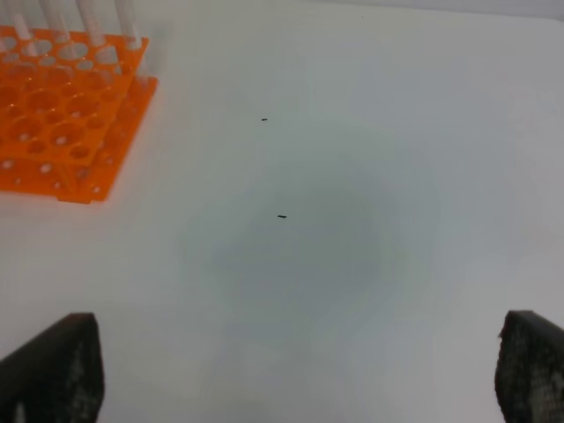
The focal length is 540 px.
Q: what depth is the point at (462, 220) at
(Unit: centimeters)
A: 47.0
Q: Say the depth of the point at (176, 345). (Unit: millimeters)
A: 398
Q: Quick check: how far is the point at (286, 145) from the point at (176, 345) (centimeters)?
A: 22.5
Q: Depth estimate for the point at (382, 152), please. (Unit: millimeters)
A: 523
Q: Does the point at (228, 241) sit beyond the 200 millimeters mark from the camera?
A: yes
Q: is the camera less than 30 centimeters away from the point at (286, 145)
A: no
